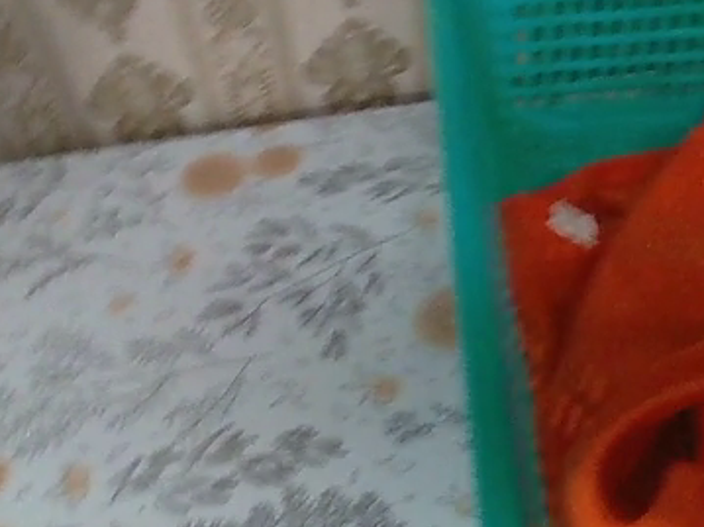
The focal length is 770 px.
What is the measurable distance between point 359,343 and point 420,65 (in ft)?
0.666

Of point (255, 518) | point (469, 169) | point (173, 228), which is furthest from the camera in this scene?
point (173, 228)

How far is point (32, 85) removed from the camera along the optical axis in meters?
0.471

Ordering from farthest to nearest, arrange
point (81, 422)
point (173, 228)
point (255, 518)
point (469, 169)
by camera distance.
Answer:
1. point (173, 228)
2. point (81, 422)
3. point (255, 518)
4. point (469, 169)

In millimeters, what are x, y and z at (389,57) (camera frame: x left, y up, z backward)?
(-23, 130, -481)

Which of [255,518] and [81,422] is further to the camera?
[81,422]

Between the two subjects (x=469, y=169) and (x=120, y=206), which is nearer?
(x=469, y=169)

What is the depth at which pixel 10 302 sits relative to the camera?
41.9 cm

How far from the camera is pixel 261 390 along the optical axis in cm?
36.7

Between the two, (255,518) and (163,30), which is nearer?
(255,518)

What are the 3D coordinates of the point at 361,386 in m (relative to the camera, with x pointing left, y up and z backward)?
(-0.004, -0.058, -0.363)

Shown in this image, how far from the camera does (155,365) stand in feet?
1.254

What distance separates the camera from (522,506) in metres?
0.213

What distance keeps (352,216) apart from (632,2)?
0.191m

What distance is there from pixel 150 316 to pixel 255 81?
0.172m

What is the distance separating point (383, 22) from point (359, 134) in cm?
6.9

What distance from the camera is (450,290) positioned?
0.393 m

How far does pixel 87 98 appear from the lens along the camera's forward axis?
0.482 m

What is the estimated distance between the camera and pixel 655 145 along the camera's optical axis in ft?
1.426

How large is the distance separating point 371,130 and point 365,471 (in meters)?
0.224

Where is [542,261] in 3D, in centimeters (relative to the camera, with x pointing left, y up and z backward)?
(-8.5, 0.1, -34.7)

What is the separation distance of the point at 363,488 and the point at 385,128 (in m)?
0.234

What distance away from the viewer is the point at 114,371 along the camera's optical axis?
1.257ft
